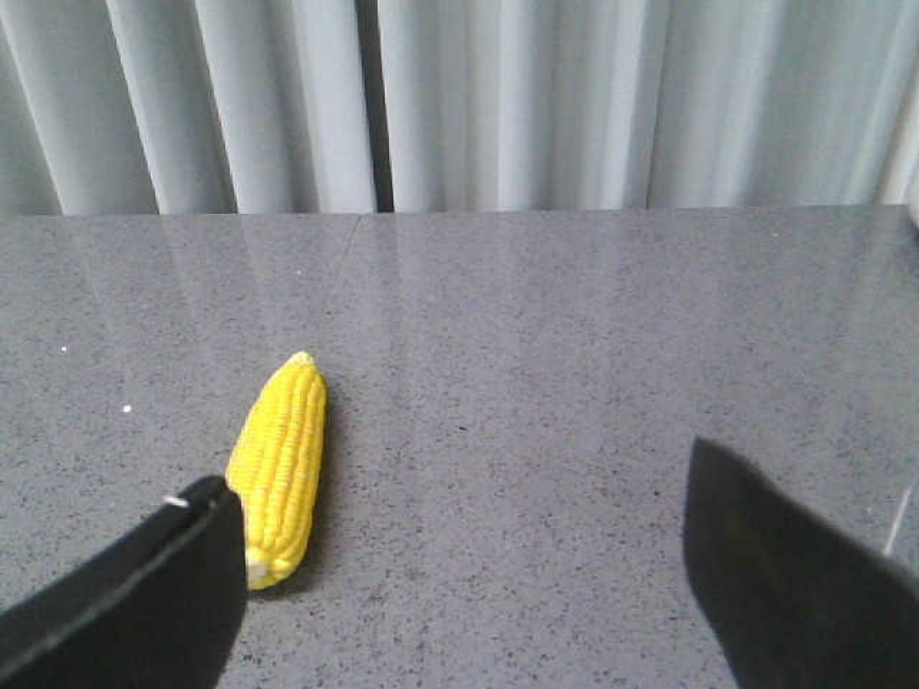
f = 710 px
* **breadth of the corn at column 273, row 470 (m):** 0.047
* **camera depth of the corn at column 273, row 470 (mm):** 367
